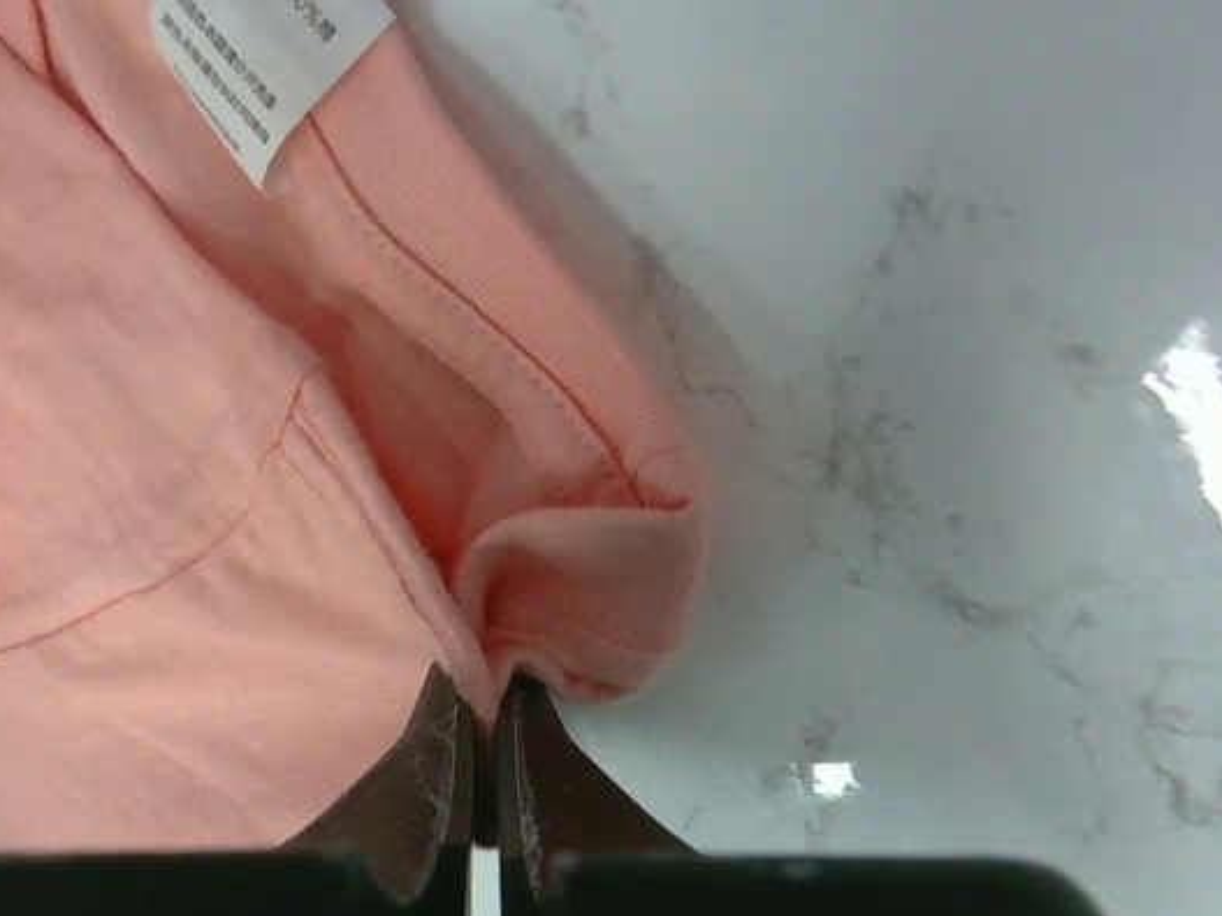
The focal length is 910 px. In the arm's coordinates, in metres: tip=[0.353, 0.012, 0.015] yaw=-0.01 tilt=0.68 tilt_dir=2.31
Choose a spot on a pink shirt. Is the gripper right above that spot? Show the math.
Pink shirt: at (154, 453)
Going straight down, the gripper lands at: (503, 674)
Offset right in the image ≈ -0.072 m
Offset up in the image ≈ 0.030 m
Image right, in the arm's axes = (cos(yaw), sin(yaw)) = (cos(-0.01), sin(-0.01)) = (1.000, -0.010)
Image up, in the arm's axes = (-sin(yaw), cos(yaw)) = (0.010, 1.000)
Move = offset right × image right + offset up × image up = -0.072 × (1.000, -0.010) + 0.030 × (0.010, 1.000) = (-0.072, 0.031) m
Target = tip + move = (0.353, 0.012) + (-0.072, 0.031) = (0.281, 0.043) m
Distance to move = √((-0.072)² + 0.031²) = 0.078 m
Lined up (within 0.02 m)? 0.078 ≥ 0.02, so no
